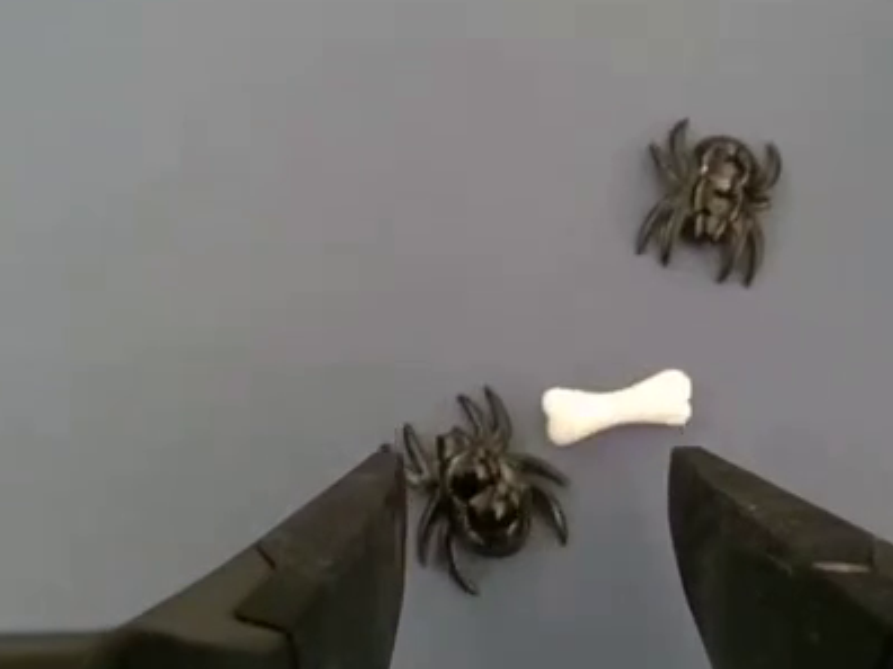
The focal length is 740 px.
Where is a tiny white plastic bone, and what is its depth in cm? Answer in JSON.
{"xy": [619, 406], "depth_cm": 12.4}
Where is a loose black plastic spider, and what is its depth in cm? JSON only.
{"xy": [483, 489], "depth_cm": 12.1}
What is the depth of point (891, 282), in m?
0.13
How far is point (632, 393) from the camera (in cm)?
12.5
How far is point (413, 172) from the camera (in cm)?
13.7
